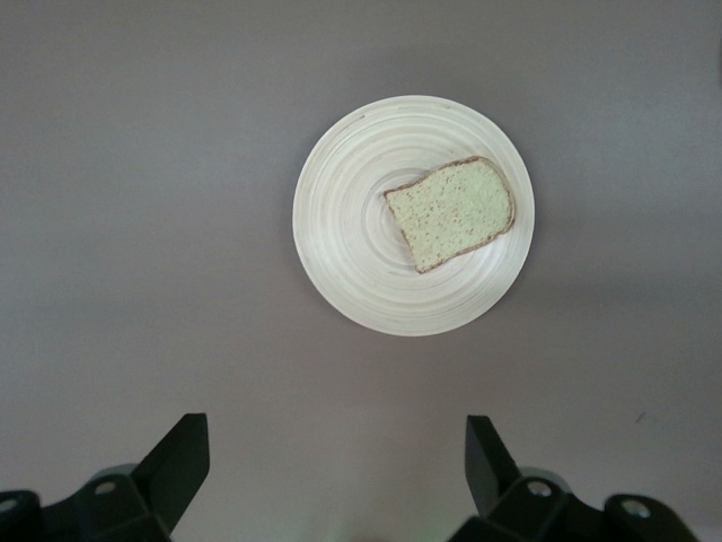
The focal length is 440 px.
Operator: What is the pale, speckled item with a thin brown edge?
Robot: It is a slice of bread.
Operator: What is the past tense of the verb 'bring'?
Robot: Brought
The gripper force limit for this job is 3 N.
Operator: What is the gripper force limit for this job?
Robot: The gripper force limit is 3 N.
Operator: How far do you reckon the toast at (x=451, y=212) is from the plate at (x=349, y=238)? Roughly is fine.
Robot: About 5 in
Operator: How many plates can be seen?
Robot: There is one plate.
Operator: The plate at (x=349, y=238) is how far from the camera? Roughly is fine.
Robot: About 23 in
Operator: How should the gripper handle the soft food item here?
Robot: Grip it lightly by its edges so it doesn't get squashed or torn.
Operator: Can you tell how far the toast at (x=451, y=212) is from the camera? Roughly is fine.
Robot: About 22 in
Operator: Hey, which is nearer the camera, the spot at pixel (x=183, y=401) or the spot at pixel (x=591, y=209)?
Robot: The spot at pixel (x=591, y=209)
